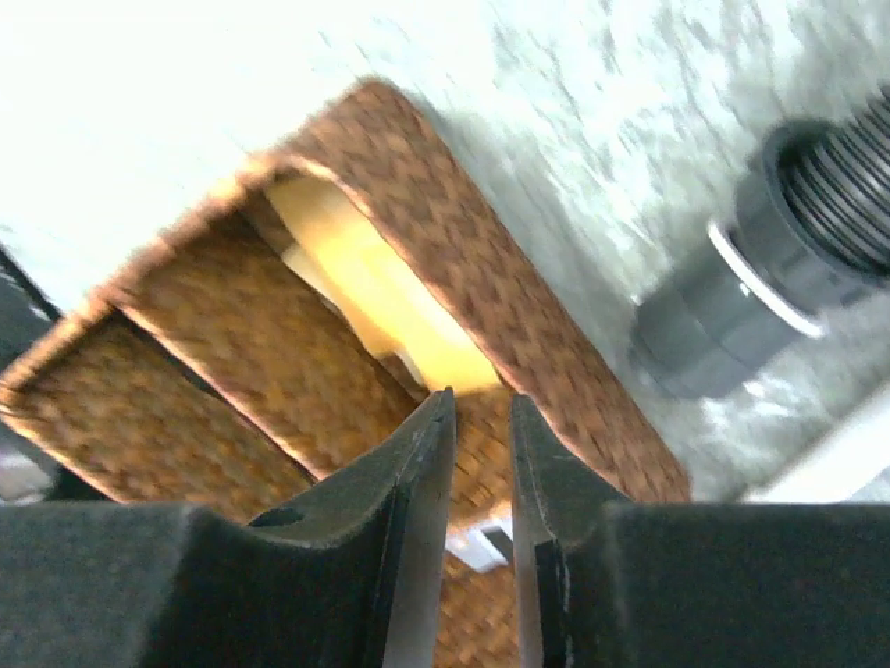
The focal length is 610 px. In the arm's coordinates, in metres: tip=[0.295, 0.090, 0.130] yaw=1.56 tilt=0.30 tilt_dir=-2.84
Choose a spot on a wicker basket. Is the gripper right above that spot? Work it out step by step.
Wicker basket: pixel (223, 369)
Spot straight below the gripper: (517, 212)
Error right in the picture ≈ -0.102 m
Error up in the picture ≈ -0.034 m
Picture right, in the arm's axes = (cos(yaw), sin(yaw)) = (cos(1.56), sin(1.56)) = (0.011, 1.000)
Picture up, in the arm's axes = (-sin(yaw), cos(yaw)) = (-1.000, 0.011)
Move = error right * picture right + error up * picture up = -0.102 * (0.011, 1.000) + (-0.034) * (-1.000, 0.011) = (0.033, -0.102) m
Goal = tip + move = (0.295, 0.090) + (0.033, -0.102) = (0.328, -0.012) m
Length of the move = sqrt(0.033^2 + (-0.102)^2) = 0.107 m
Lined up (within 0.02 m)? 0.107 >= 0.02, so no
